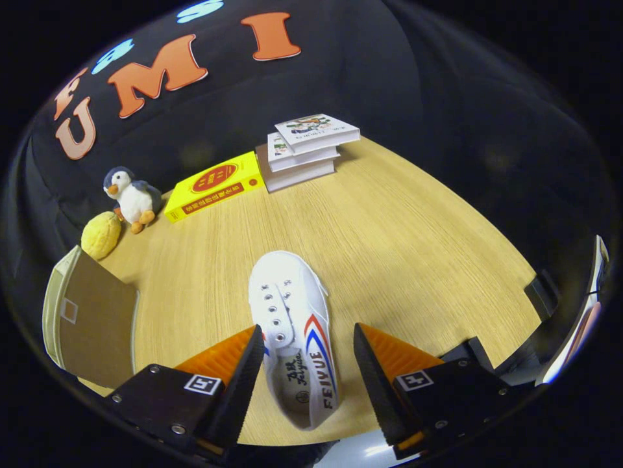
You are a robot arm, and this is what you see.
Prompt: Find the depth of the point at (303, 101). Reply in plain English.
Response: Looks like 23 in.

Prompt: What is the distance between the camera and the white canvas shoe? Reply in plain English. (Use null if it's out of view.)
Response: About 7 in.

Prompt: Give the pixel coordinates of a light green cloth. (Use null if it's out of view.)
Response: null

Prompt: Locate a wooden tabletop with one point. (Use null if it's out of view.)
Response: (415, 240)

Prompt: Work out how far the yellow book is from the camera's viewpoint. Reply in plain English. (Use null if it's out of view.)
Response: 18 in or so.

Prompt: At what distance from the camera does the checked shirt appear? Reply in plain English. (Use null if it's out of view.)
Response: null

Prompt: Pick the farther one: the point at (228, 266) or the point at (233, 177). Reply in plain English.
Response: The point at (233, 177), I'd say.

